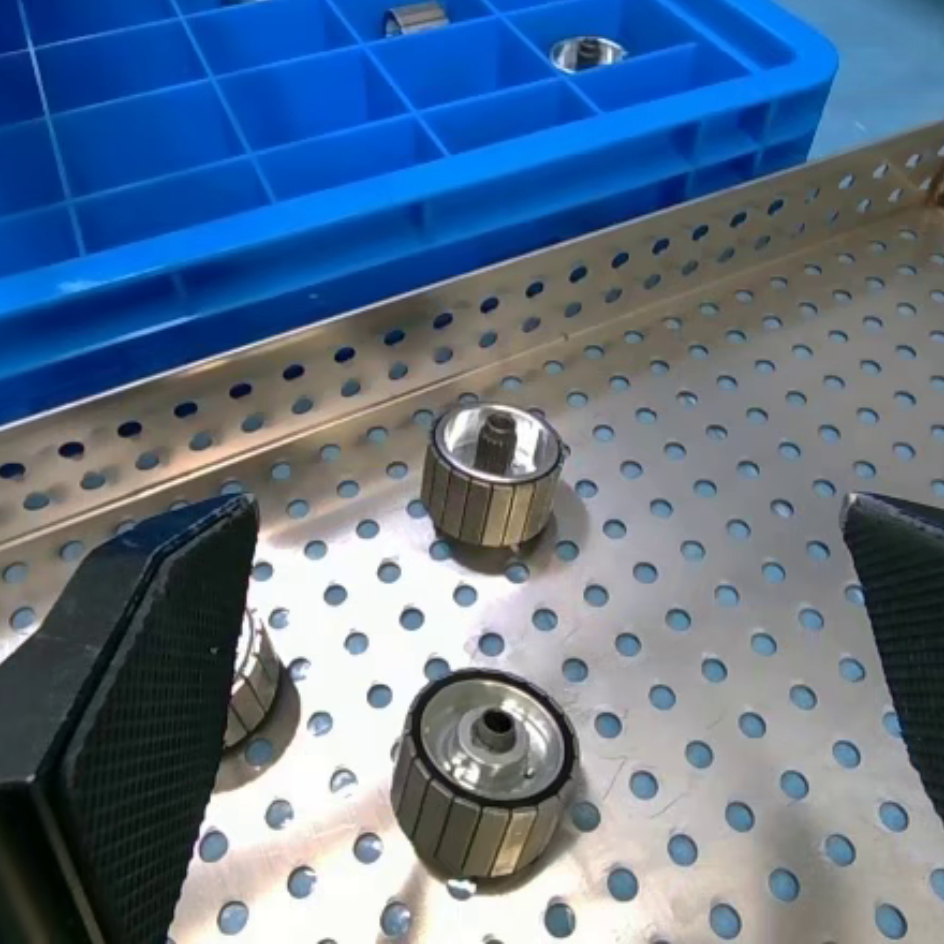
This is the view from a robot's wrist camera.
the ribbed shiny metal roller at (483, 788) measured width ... 3.5 centimetres.
